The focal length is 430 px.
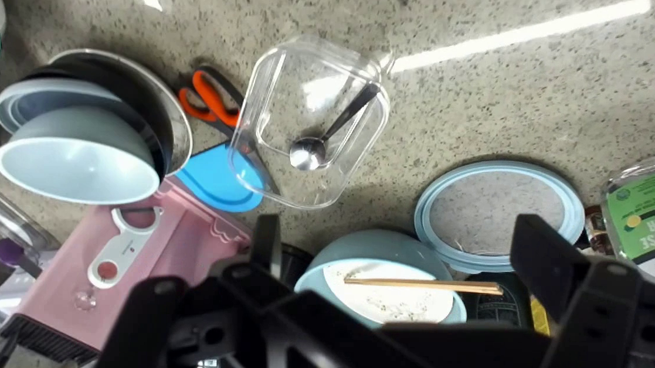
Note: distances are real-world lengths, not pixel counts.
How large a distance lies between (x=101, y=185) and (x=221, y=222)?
169 mm

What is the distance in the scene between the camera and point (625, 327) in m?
0.089

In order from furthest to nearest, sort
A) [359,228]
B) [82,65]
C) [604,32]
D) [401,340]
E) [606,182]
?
[359,228] → [606,182] → [82,65] → [604,32] → [401,340]

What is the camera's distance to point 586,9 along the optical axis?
353 millimetres

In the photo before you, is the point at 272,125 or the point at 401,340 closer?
the point at 401,340

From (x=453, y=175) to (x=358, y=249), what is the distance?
137 mm

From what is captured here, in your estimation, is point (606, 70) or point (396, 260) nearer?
point (606, 70)

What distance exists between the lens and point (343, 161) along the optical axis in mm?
511

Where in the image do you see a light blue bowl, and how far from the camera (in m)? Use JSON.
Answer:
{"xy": [377, 243], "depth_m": 0.516}

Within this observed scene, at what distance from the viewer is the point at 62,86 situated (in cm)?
39.0

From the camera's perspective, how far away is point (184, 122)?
47.5 centimetres

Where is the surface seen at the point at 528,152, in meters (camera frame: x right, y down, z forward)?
(0.210, -0.033, 0.456)

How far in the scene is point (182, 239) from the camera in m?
0.581

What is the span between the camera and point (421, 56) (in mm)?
404

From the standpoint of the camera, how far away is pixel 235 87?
466 millimetres

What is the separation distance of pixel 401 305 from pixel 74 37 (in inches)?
21.06

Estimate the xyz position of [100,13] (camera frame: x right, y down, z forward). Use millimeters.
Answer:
(-231, -174, 434)

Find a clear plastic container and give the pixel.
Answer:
[287, 108]

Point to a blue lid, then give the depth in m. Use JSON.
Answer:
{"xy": [220, 179], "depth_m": 0.566}

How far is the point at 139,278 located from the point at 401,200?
333 mm
